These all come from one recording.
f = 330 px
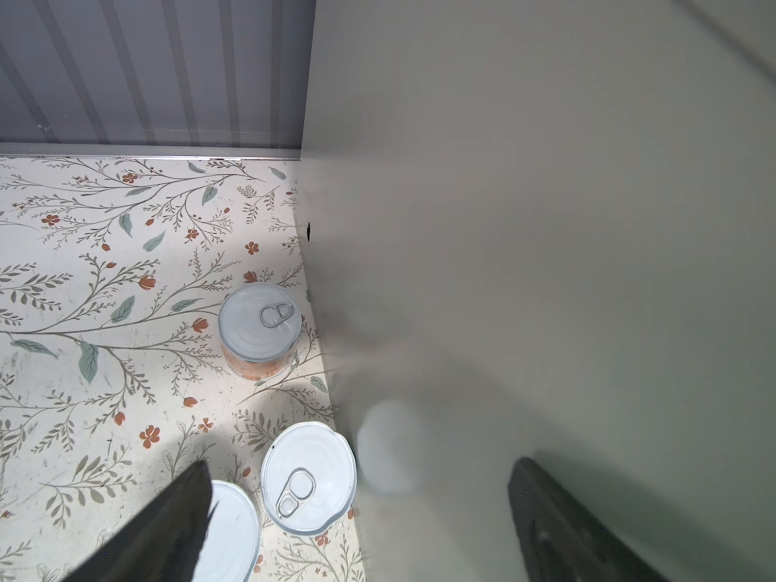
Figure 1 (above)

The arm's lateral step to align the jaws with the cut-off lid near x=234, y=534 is 9 centimeters left.
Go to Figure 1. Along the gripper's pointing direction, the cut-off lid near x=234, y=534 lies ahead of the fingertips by 7 centimeters.
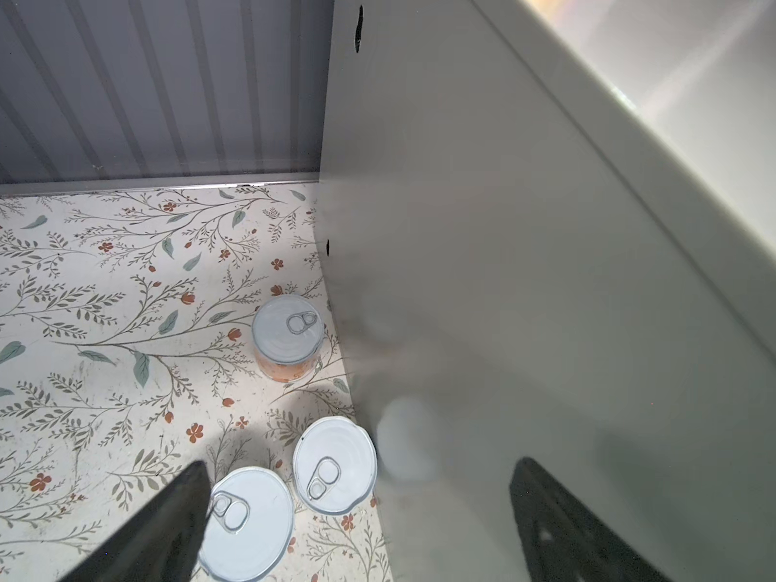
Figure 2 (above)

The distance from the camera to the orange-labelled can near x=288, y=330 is 34 centimeters.
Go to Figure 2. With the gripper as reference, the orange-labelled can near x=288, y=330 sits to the left.
